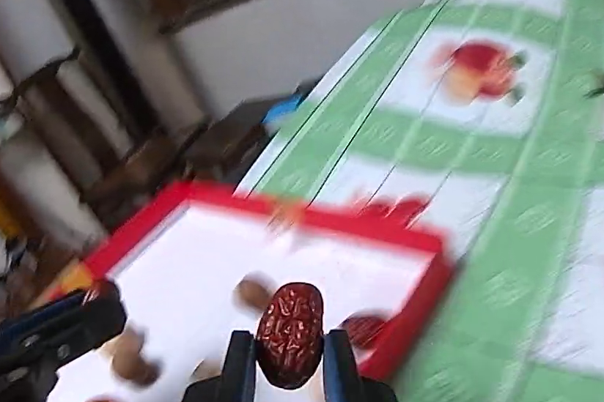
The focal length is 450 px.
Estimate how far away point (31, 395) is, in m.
0.120
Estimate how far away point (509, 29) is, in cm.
37.9
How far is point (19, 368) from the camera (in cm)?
13.6
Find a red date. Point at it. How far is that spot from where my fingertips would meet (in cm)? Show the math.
Where the fingertips would meet: pixel (289, 357), depth ~ 12.9 cm
Red date: pixel (288, 336), depth ~ 12.2 cm
Ahead = object depth - fingertip depth = 12.2 - 12.9 = -0.7 cm
Right of the fingertips ~ 0.0 cm
Down from the fingertips ~ -0.8 cm
Straight-line distance = sqrt(ahead**2 + right**2 + down**2) = sqrt((-0.7)**2 + 0.0**2 + (-0.8)**2) = 1.1 cm
